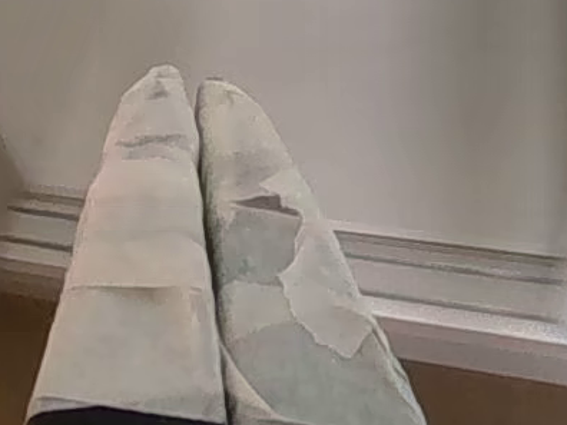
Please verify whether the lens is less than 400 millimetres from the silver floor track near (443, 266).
no
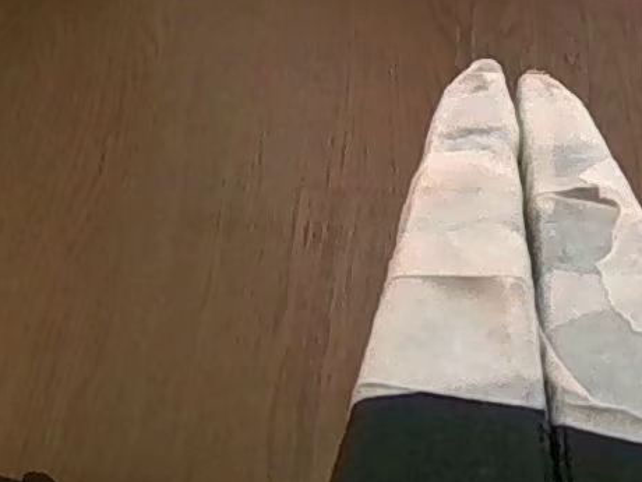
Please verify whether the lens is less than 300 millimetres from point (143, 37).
no
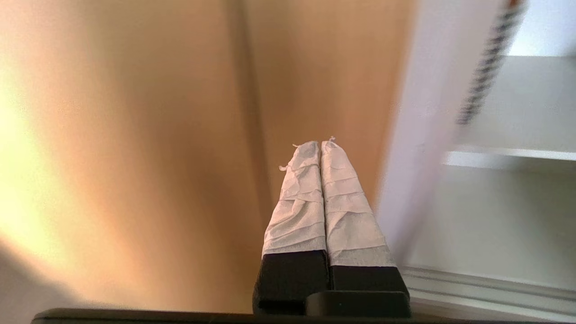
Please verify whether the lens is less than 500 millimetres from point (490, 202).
no
